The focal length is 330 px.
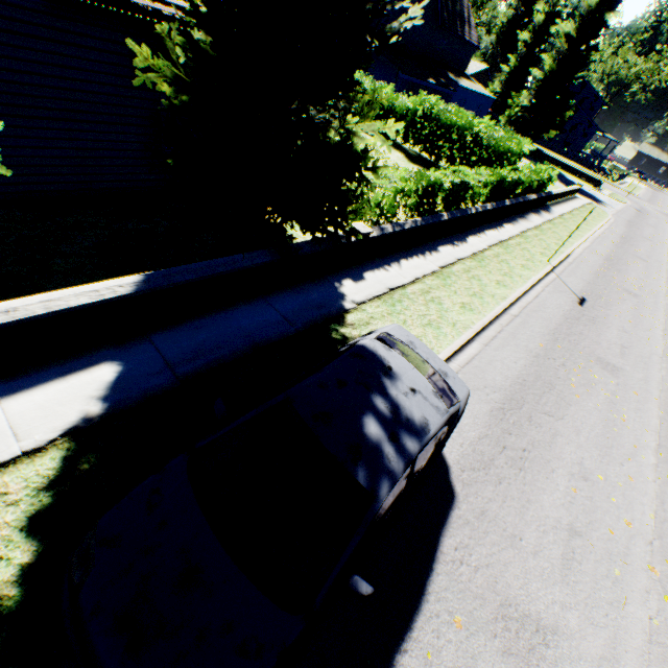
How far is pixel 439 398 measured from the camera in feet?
13.4

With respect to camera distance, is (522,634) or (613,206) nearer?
(522,634)

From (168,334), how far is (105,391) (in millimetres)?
1253

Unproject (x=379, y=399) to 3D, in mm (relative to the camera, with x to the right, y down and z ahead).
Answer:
(492, 707, 3619)

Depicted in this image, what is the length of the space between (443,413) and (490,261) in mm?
9583

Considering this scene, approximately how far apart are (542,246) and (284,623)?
1693 centimetres

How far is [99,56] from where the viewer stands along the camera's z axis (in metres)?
5.95

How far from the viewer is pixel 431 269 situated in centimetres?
987

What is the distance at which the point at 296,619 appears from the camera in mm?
2602

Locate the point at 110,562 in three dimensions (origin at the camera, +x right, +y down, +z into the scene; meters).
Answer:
(-1.71, 1.74, 2.54)

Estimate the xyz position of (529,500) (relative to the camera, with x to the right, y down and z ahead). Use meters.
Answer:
(3.13, 2.67, 5.35)

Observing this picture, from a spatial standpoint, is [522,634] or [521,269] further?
[521,269]

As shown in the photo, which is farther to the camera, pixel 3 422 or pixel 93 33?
pixel 93 33

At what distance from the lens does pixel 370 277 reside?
27.8 feet

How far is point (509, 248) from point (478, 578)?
1237cm

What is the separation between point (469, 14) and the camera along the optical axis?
3788 centimetres

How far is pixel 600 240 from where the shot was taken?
20078mm

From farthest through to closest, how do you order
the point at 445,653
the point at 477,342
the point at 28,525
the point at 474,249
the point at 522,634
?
the point at 474,249, the point at 477,342, the point at 522,634, the point at 445,653, the point at 28,525

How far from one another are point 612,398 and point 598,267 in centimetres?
1068

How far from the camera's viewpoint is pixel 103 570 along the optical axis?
252cm

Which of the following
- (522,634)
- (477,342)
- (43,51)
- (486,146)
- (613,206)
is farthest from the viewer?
(613,206)

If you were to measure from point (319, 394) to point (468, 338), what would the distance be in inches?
219

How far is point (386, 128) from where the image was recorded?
6621 mm
